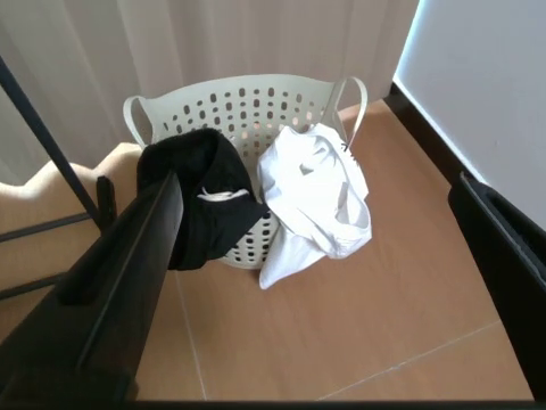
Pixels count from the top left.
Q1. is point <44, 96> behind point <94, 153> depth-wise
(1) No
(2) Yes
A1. (1) No

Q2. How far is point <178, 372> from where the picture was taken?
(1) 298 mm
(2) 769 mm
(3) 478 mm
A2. (2) 769 mm

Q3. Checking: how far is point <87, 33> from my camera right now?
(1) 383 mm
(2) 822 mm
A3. (2) 822 mm

